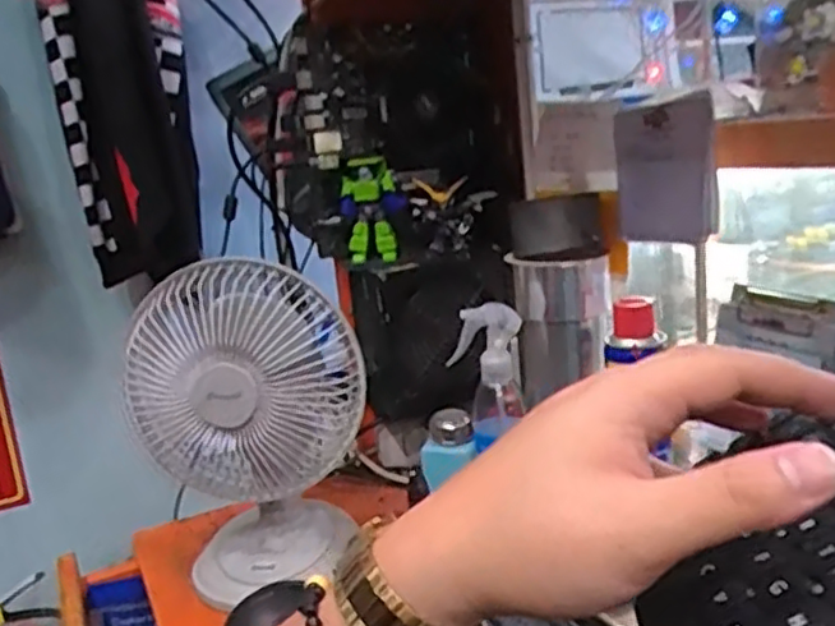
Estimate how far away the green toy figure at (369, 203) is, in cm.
79.9
